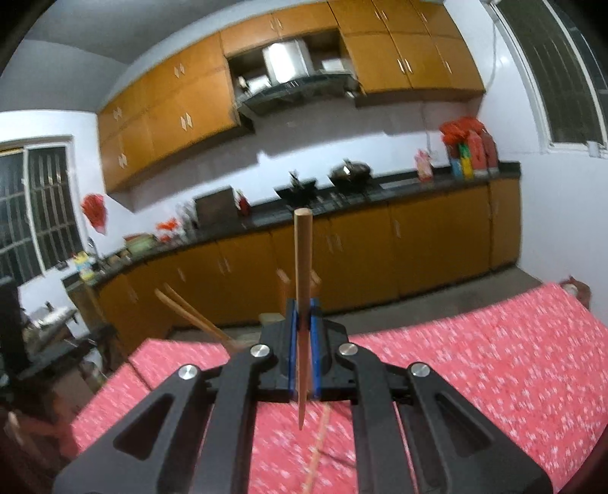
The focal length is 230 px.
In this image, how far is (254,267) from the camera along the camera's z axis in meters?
1.531

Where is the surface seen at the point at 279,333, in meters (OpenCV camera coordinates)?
(-0.009, 0.034, 0.089)

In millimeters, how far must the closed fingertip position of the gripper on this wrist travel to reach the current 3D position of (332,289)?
1440

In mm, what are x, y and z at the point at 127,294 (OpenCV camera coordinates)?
(-1319, 349, 1365)

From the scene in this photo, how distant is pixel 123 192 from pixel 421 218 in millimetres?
2880

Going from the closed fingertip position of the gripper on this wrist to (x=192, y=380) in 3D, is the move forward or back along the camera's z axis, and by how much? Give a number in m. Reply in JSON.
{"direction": "back", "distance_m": 0.070}

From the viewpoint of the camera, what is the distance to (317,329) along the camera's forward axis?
0.090 m

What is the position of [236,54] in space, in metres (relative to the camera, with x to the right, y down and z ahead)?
(-0.518, -1.494, 1.291)

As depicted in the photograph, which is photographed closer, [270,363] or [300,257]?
[270,363]

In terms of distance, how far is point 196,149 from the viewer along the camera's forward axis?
1.702m

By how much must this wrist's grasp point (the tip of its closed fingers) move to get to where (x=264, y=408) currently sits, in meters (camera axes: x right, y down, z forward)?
(-0.067, 0.240, 0.200)

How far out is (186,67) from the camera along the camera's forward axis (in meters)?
1.311

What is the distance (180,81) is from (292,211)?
57.83 inches

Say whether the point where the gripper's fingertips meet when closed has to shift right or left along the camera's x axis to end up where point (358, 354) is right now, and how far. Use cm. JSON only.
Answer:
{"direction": "right", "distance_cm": 1.8}

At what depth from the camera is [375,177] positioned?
1817 millimetres

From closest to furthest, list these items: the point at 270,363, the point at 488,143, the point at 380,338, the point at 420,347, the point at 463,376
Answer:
1. the point at 270,363
2. the point at 463,376
3. the point at 420,347
4. the point at 380,338
5. the point at 488,143

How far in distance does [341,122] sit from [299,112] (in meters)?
0.364

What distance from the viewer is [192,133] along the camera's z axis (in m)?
1.495

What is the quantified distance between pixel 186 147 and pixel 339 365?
1.951m

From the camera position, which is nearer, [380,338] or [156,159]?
[380,338]

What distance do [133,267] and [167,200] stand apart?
2.846 feet

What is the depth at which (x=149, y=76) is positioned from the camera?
4.388ft

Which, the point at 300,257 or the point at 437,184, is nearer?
the point at 300,257

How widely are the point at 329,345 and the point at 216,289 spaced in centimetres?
169.1

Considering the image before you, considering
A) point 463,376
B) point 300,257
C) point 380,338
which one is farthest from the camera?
point 380,338

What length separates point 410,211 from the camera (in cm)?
132.5

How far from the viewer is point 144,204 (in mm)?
2115
